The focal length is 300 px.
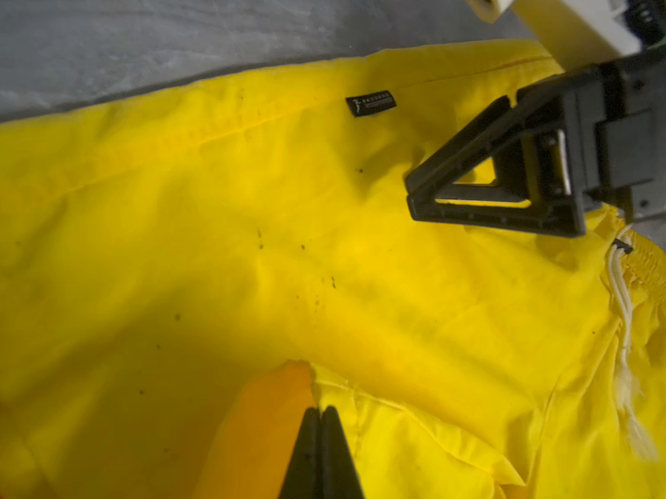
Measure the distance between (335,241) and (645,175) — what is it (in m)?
0.143

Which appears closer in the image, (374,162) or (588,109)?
(588,109)

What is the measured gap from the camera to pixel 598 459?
0.879 feet

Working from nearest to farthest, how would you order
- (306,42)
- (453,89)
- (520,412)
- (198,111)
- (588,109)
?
(588,109)
(198,111)
(306,42)
(520,412)
(453,89)

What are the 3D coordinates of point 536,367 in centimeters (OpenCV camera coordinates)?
(16.3, 8.9, 24.1)

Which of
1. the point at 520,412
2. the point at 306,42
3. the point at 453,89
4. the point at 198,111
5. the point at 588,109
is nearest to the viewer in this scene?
the point at 588,109

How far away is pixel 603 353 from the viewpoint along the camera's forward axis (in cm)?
28.8

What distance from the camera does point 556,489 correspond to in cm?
24.5

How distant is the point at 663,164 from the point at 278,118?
0.181 meters

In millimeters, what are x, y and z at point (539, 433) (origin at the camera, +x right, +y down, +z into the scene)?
(152, 128, 221)

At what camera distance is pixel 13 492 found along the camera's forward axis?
0.107m

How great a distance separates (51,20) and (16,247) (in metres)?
0.103

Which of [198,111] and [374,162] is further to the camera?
[374,162]

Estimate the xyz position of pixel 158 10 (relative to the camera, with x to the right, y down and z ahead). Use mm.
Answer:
(-95, -122, 160)

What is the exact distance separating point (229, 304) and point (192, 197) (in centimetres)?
5.5

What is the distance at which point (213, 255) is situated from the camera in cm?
15.0

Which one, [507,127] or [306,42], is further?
[306,42]

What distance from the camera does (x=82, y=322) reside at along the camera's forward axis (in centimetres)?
12.3

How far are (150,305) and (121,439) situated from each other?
5.5cm

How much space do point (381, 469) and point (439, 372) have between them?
15.1 cm

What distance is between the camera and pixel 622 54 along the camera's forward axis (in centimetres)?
13.1

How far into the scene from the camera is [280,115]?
6.94 inches

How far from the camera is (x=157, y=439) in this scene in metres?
0.131
